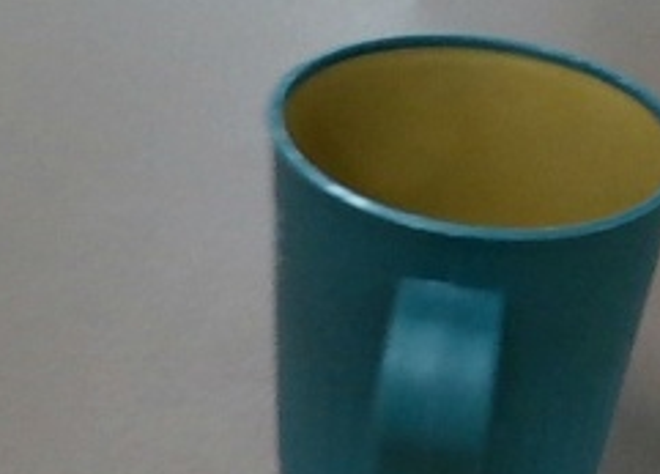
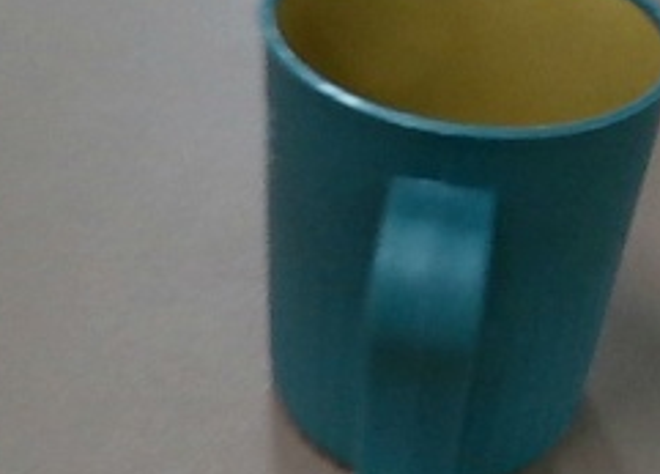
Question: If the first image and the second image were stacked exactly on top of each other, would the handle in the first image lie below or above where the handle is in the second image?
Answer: below

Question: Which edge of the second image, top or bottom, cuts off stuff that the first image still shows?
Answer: top

